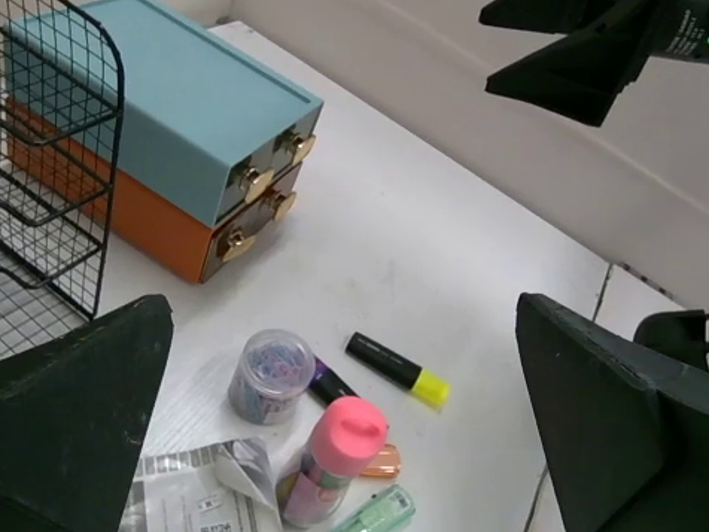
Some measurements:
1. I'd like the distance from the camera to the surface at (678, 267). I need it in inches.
32.0in.
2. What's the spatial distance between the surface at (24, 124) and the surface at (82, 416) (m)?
0.521m.
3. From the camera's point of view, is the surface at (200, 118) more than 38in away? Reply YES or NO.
NO.
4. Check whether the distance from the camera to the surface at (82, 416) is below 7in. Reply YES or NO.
YES.
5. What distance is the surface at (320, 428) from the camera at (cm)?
36.9cm.
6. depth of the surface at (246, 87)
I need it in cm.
53.9cm.
